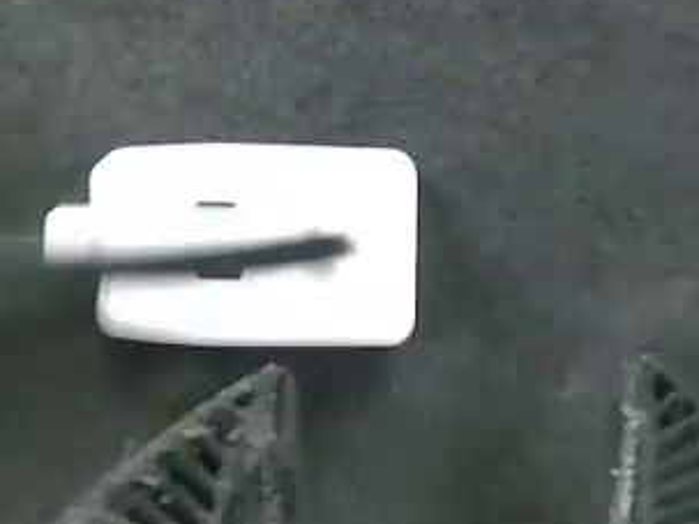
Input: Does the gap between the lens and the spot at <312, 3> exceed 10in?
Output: no
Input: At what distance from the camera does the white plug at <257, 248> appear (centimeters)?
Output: 16.5cm
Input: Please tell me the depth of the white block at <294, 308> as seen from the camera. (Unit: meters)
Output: 0.165m
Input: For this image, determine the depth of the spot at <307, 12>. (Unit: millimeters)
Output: 181mm
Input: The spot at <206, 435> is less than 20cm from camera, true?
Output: yes
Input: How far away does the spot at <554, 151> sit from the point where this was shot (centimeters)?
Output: 18.5cm
